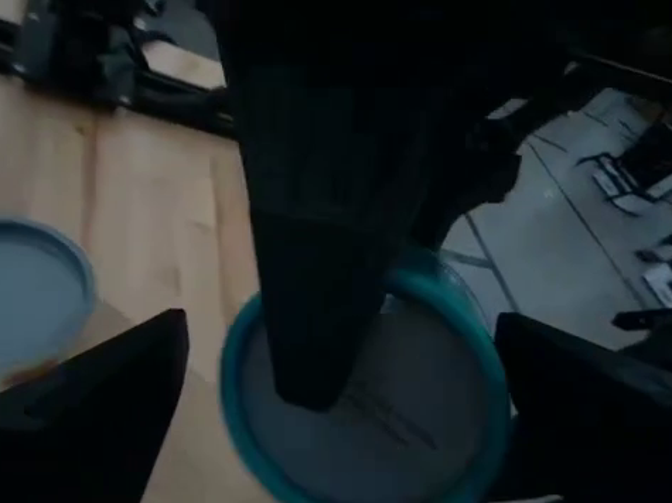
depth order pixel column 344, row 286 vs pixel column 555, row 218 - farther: Pixel column 555, row 218.
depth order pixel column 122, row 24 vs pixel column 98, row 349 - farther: Pixel column 122, row 24.
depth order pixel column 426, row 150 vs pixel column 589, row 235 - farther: Pixel column 589, row 235.
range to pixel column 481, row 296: 92.0 inches.
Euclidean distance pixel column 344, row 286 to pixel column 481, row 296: 93.4 inches.
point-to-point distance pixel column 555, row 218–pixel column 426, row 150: 149.0 inches.
